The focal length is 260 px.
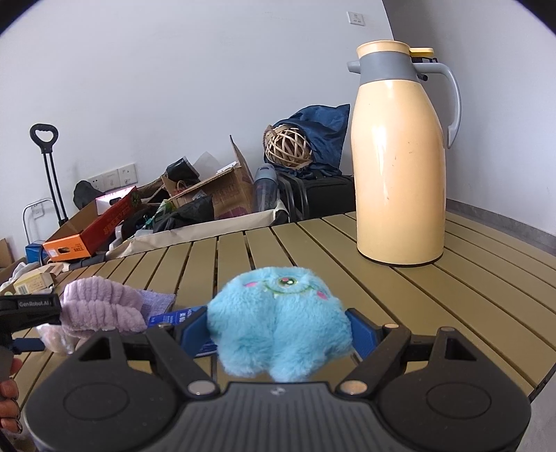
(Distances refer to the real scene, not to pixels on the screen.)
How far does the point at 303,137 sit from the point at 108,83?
937mm

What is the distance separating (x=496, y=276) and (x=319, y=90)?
108.3 cm

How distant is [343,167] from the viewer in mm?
1138

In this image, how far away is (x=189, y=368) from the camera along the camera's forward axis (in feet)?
0.21

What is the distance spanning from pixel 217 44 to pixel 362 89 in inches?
38.49

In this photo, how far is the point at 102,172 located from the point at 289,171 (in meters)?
0.85

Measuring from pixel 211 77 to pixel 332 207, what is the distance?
0.79 meters

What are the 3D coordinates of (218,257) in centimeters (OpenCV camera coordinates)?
(-11.2, 1.3, 46.0)

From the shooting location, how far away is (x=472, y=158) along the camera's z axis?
1.68 metres

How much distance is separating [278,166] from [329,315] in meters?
0.93

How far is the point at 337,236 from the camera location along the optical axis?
464 millimetres

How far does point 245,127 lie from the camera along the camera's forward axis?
3.308ft

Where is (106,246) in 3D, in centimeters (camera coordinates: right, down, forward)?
(-50.7, -1.2, 63.3)

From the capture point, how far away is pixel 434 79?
1509 millimetres

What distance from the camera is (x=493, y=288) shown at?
232 mm

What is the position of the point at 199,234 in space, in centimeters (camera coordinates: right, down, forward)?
(-19.4, -3.9, 60.5)

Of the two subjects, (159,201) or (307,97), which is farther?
(307,97)

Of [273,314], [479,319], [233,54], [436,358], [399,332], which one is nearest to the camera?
[436,358]

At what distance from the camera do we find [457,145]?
177.7 centimetres

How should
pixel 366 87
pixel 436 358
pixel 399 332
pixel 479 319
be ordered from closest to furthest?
pixel 436 358, pixel 399 332, pixel 479 319, pixel 366 87

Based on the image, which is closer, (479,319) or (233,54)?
(479,319)

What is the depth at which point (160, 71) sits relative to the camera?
0.84 metres
